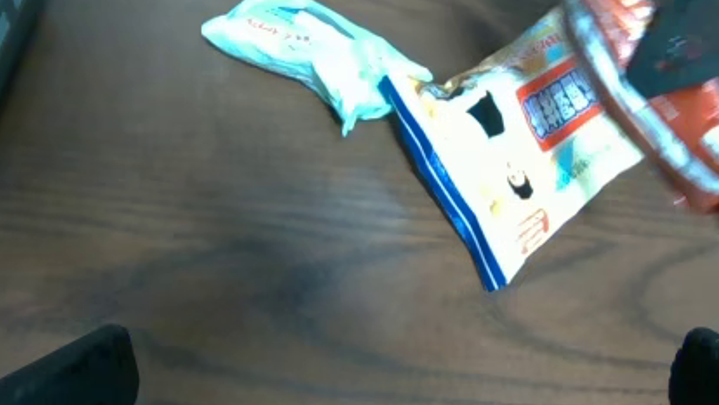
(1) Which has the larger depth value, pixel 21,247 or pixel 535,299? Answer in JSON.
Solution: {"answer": "pixel 535,299"}
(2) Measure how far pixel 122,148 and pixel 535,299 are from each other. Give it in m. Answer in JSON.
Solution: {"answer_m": 0.247}
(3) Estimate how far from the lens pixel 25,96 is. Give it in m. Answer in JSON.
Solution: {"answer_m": 0.313}
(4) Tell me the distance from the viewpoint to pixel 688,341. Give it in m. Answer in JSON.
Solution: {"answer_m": 0.090}
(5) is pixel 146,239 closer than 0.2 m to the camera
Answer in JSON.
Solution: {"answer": false}
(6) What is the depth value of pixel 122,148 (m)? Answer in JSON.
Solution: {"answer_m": 0.313}
